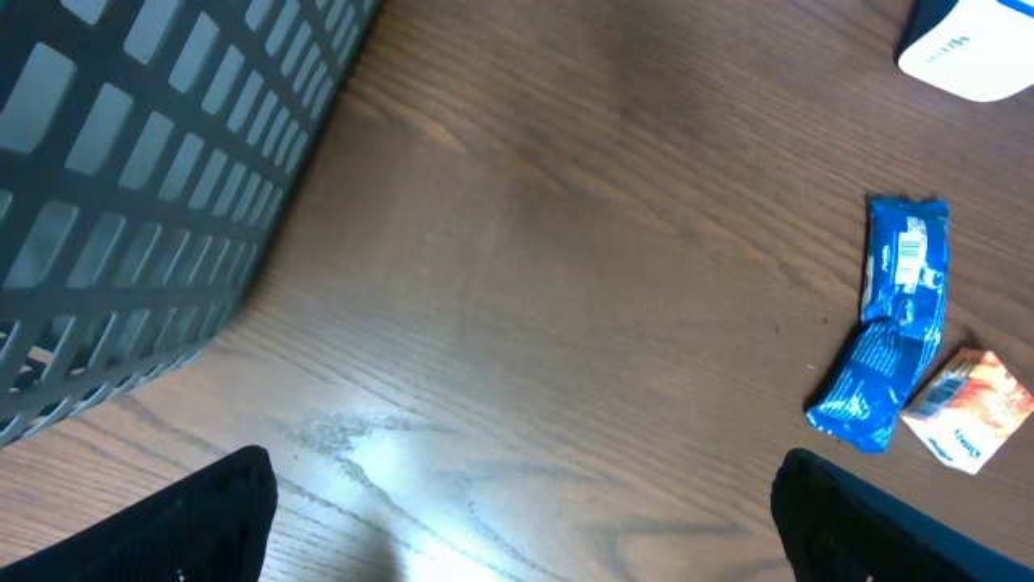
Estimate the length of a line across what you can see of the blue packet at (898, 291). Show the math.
Actual span ≈ 18.8 cm
Endpoints: (854, 444), (925, 202)
Span in the image = √((925 − 854)² + (444 − 202)²) = 252 px
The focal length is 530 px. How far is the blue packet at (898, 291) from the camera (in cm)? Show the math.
Distance from the camera = focal length × actual span ÷ span in the image = 530 × 18.8 ÷ 252 = 39.5 cm
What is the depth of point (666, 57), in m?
0.381
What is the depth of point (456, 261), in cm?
36.5
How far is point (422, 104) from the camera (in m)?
0.364
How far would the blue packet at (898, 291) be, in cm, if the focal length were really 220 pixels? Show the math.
Distance from the camera = focal length × actual span ÷ span in the image = 220 × 18.8 ÷ 252 = 16.4 cm
